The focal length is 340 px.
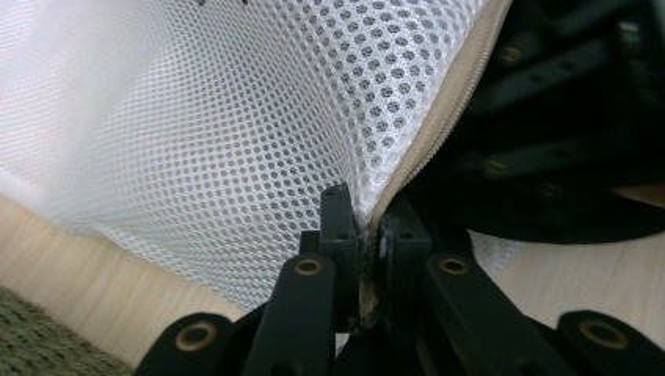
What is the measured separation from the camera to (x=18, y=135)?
0.841ft

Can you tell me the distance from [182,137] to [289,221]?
0.087m

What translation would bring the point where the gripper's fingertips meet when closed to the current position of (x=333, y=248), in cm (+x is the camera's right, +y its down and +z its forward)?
(-0.9, 0.7, -3.2)

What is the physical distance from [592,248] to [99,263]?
0.326 m

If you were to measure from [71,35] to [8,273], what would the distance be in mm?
178

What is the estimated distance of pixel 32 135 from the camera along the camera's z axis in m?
0.257

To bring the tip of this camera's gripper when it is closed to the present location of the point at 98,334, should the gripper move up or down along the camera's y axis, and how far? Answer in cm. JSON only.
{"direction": "down", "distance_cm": 8.7}

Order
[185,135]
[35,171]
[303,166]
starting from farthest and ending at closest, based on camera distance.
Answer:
1. [35,171]
2. [185,135]
3. [303,166]

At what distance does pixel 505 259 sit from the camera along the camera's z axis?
213 mm

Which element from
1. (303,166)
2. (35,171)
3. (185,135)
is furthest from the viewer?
(35,171)

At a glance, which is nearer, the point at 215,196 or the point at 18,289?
the point at 215,196

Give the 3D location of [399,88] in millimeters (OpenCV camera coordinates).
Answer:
(20, -29, 100)

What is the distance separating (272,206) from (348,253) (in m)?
0.091

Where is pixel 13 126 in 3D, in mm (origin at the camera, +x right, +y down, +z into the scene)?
(-243, -47, 257)

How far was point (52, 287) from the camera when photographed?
0.746 ft

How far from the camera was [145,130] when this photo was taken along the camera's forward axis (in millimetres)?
210

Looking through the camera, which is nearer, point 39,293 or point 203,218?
point 203,218

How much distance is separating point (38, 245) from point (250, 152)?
0.182 m

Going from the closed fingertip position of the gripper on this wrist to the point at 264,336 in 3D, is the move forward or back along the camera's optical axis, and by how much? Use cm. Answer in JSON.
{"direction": "back", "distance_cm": 5.8}

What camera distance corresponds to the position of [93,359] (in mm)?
209

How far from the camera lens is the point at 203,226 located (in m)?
0.181

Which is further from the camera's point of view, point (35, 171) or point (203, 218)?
point (35, 171)

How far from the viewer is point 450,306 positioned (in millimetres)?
61

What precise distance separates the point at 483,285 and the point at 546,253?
187 millimetres

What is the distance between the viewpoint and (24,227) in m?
0.239

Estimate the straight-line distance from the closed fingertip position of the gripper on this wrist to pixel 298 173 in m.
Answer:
0.058

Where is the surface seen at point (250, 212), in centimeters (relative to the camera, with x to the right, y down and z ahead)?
(-4.1, 1.2, 17.0)
